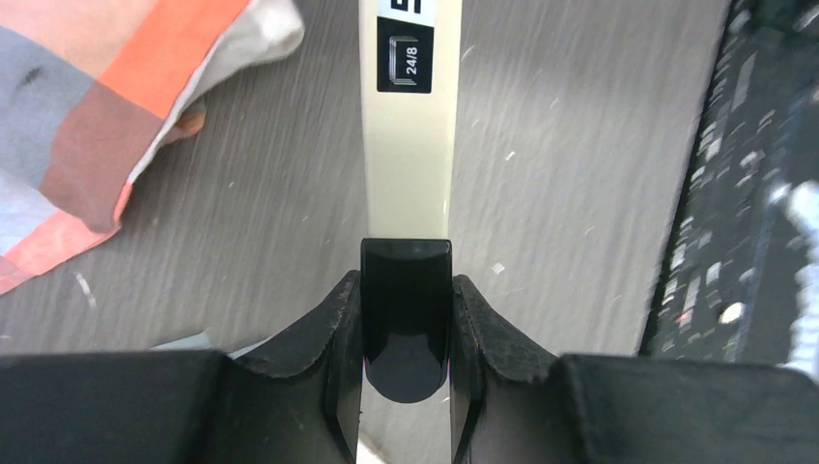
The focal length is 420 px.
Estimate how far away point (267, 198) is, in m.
0.276
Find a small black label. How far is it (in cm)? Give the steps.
Pixel: (405, 38)
Edges: (377, 54), (431, 56)
Size in the image = √((431 − 377)² + (56 − 54)²) = 54 px
True size ≈ 1.3 cm
Distance = focal length × true size ÷ size in the image = 420 × 1.3 ÷ 54 = 10.1 cm
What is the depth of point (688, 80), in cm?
30.3
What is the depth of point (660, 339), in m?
0.302
